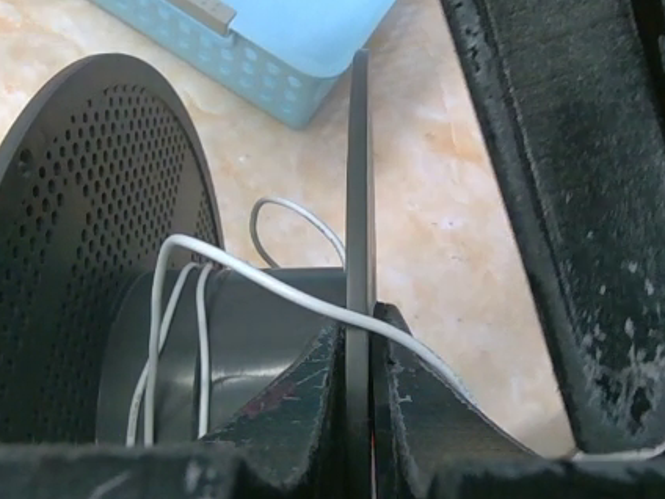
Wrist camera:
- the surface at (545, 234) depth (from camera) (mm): 83
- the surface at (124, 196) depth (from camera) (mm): 188
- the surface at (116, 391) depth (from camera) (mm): 177
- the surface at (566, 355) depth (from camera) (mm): 86
